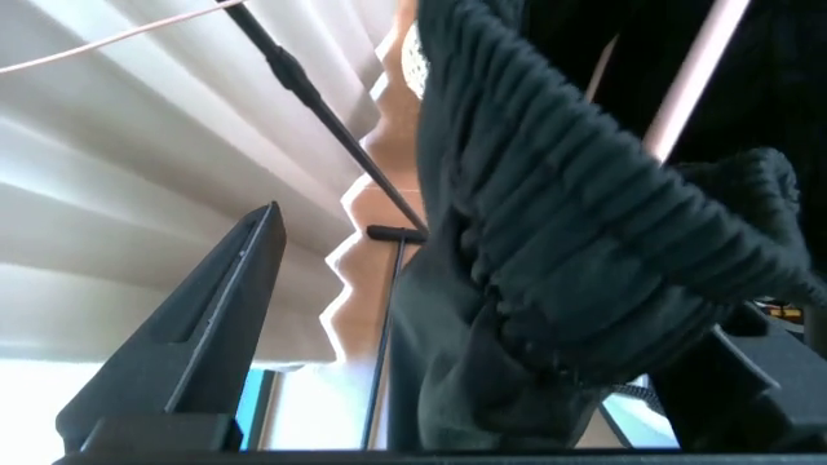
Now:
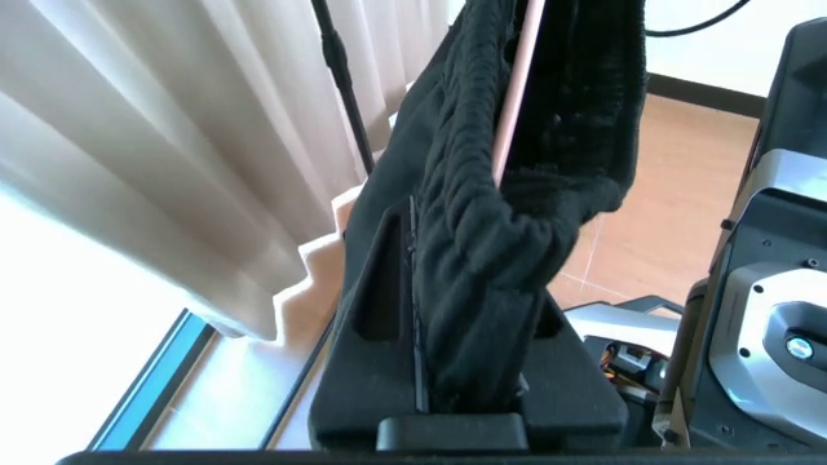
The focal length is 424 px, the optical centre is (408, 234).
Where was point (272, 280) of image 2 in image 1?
[311, 303]
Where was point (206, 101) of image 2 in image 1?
[170, 170]
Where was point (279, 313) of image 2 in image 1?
[330, 331]
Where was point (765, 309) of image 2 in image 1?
out of view
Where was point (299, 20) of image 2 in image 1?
[235, 37]
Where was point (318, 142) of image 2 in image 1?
[307, 156]
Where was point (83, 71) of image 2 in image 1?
[20, 201]
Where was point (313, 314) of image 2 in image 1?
[364, 322]
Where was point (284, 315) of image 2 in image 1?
[336, 332]
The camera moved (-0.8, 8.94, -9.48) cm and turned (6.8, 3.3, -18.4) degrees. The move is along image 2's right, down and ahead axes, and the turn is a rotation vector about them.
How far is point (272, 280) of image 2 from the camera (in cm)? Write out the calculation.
Same point in image 1: (311, 303)
Lens distortion: small
Corrected for the turn = (311, 303) rotated by (-6.8, -3.3, 18.4) degrees = (257, 317)
Disparity in y = 317 - 280 = 37 px
Pixels from centre = 317 - 234 = 83 px
Depth = (focal length · move down - pixels from centre · move ahead) / disparity = (424 · 8.94 - 83 · (-9.48)) / 37 = (3790.56 - (-786.84)) / 37 = 4577.4 / 37 = 123.7 cm
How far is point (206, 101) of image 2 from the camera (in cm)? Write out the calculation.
Same point in image 1: (170, 170)
Lens distortion: small
Corrected for the turn = (170, 170) rotated by (-6.8, -3.3, 18.4) degrees = (168, 142)
Disparity in y = 142 - 101 = 41 px
Pixels from centre = 142 - 234 = -92 px
Depth = (focal length · move down - pixels from centre · move ahead) / disparity = (424 · 8.94 - (-92) · (-9.48)) / 41 = (3790.56 - 872.16) / 41 = 2918.4 / 41 = 71.2 cm
